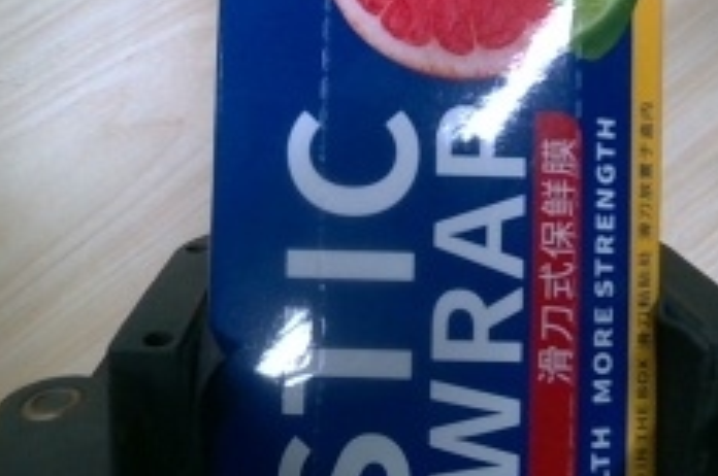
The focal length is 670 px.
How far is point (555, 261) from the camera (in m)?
0.079
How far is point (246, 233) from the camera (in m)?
0.077
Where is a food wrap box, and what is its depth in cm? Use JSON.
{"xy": [434, 282], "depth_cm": 7.7}
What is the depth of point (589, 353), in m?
0.079
